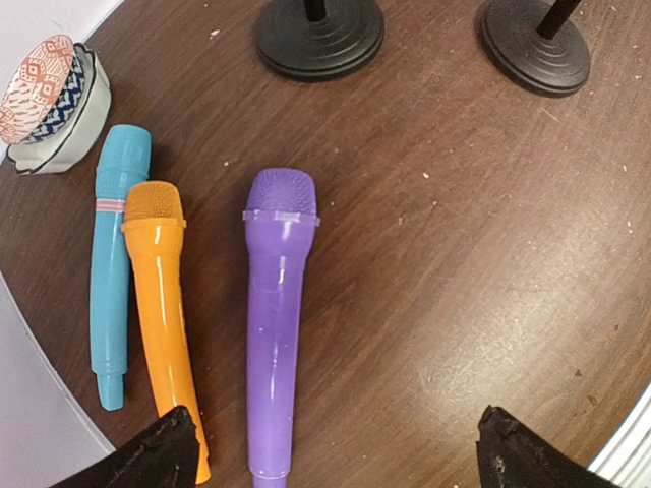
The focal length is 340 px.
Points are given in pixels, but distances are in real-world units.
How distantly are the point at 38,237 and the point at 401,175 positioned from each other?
0.37m

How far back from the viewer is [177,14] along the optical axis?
0.897 feet

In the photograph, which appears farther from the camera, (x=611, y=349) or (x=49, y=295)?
(x=49, y=295)

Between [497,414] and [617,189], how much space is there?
266mm

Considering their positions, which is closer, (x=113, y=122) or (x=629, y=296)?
(x=629, y=296)

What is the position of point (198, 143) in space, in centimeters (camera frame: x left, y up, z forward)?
(11.2, 9.1, 25.7)

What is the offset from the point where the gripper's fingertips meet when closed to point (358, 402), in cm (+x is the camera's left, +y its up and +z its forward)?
(-1.6, -5.4, 14.0)

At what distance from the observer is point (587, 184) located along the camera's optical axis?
22.8 cm

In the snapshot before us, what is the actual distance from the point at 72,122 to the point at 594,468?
0.57 meters

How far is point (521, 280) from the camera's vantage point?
0.23 metres

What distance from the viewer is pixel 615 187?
225mm

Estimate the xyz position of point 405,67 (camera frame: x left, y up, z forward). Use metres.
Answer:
(-0.058, 0.153, 0.247)

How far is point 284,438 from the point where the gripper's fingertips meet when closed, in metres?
0.14

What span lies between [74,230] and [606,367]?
496 millimetres

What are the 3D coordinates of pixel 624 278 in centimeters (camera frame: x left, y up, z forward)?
(-24.6, -2.0, 21.9)

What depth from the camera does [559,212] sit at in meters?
0.23

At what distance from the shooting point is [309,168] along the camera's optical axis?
247 millimetres

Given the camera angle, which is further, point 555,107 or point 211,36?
point 211,36

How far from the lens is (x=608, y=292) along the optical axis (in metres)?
0.22

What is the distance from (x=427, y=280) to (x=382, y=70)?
6.67 inches

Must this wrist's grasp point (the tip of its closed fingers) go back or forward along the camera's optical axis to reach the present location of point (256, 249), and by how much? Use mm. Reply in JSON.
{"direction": "forward", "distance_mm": 109}

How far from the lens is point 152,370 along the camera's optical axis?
214mm

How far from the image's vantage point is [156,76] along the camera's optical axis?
268mm

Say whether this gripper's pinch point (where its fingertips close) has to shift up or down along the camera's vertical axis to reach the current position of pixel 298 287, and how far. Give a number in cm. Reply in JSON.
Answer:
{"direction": "up", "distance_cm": 3.3}

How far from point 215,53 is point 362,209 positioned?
0.20 m
